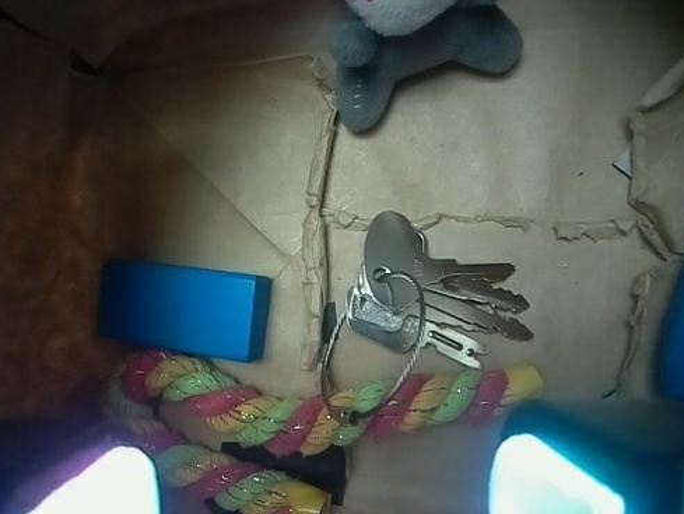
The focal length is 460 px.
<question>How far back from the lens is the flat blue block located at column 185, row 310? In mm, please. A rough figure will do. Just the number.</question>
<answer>154</answer>
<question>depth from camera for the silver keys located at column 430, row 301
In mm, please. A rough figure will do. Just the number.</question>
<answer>156</answer>
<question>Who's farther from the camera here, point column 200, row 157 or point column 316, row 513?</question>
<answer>point column 200, row 157</answer>
